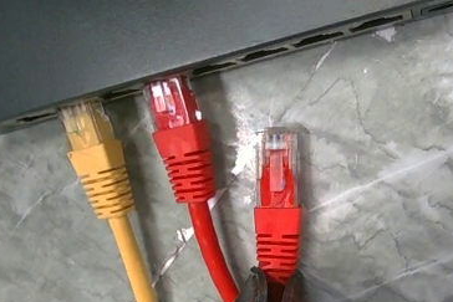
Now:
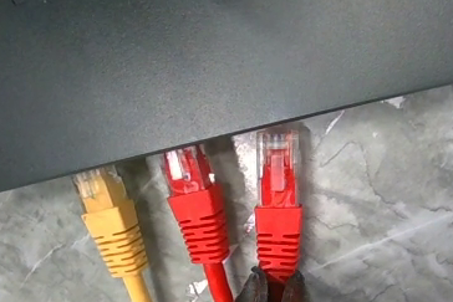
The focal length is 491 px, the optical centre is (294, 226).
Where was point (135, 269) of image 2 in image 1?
[120, 209]
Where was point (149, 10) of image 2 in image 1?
out of view
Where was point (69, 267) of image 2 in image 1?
[58, 214]
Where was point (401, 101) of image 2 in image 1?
[392, 33]
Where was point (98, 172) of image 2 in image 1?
[85, 108]
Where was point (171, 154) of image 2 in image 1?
[156, 87]
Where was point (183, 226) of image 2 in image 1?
[168, 164]
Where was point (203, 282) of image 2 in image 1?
[190, 228]
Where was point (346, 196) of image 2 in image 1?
[336, 136]
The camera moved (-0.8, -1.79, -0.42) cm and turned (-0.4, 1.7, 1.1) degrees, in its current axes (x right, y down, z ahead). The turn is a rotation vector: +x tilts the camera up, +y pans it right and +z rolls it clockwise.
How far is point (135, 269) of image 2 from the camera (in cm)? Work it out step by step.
Match in image 1: (120, 209)
Lens distortion: small
With the camera's turn undone = (120, 209) rotated by (0.4, -1.7, -1.1) degrees = (103, 209)
Parallax in y = 209 − 269 = -60 px
Pixels from centre = 209 − 226 = -17 px
Depth = (focal length × move down − pixels from centre × move ahead) / parallax = (491 × (-1.79) − (-17) × (-0.42)) / (-60) = (-878.89 − 7.14) / (-60) = -886.03 / (-60) = 14.8 cm
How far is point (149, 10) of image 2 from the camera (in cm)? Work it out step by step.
Match in image 1: out of view, so can't triangulate
Depth by eye ≈ 11.5 cm
